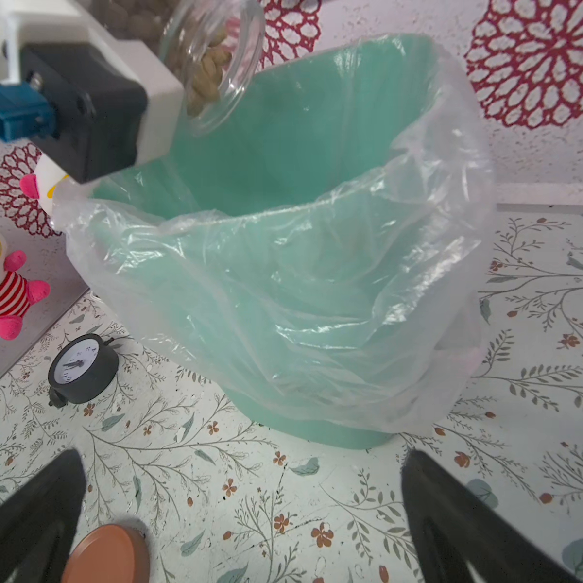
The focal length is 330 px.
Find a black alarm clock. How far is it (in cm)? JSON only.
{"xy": [84, 367], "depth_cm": 46.0}
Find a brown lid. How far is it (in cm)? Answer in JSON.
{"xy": [110, 557], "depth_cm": 29.6}
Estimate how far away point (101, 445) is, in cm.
40.2
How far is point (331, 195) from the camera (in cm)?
12.1
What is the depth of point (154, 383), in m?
0.441
